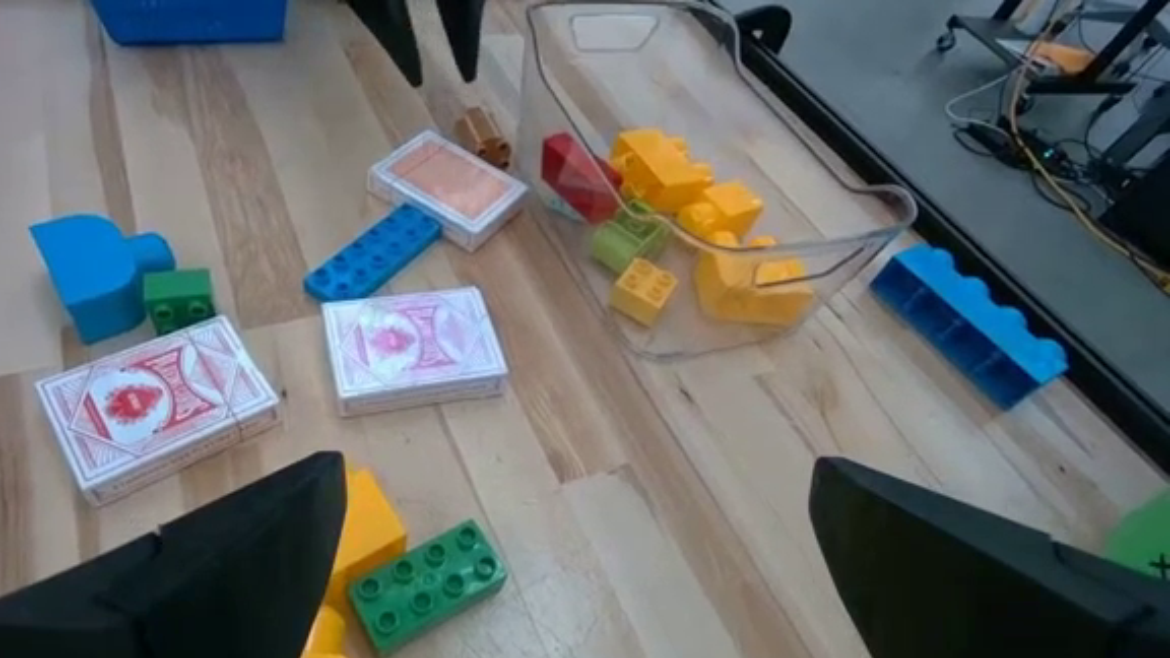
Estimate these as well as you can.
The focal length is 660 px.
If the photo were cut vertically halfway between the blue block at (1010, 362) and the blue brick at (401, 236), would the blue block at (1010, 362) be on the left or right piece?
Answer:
right
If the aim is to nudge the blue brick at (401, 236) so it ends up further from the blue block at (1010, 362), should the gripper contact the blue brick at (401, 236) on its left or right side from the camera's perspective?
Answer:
right
